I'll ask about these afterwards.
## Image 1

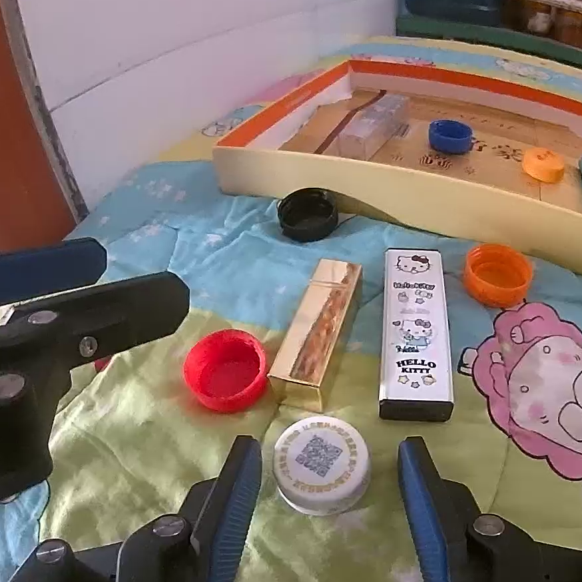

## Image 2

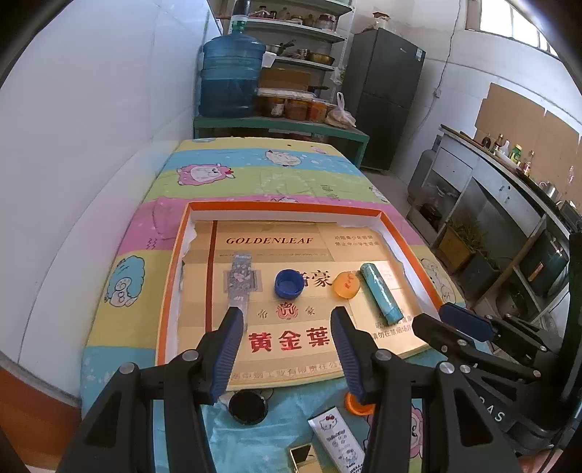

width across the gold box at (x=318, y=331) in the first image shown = 2.0 cm
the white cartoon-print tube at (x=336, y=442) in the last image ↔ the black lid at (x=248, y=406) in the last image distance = 7.7 cm
